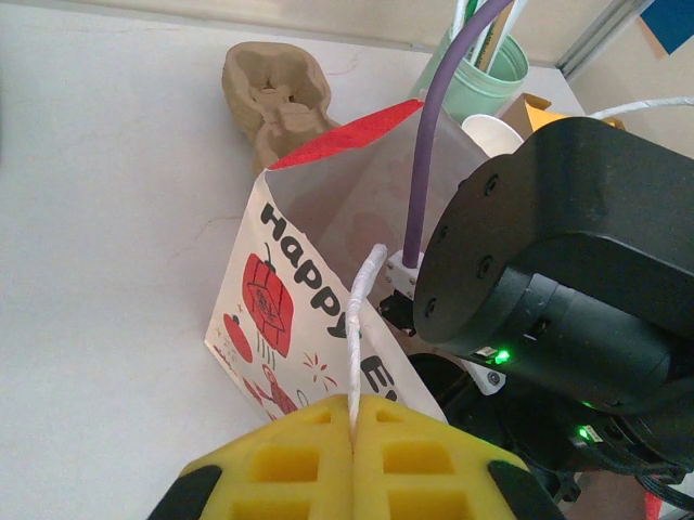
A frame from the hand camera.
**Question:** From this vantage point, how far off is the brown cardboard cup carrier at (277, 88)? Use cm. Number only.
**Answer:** 49.7

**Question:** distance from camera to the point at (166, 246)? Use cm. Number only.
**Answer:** 41.1

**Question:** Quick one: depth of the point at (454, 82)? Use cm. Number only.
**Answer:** 47.1

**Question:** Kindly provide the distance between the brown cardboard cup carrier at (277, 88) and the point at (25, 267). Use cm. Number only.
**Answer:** 31.4

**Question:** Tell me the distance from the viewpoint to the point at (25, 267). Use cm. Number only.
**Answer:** 36.2

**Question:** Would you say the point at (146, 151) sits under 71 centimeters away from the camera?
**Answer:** Yes

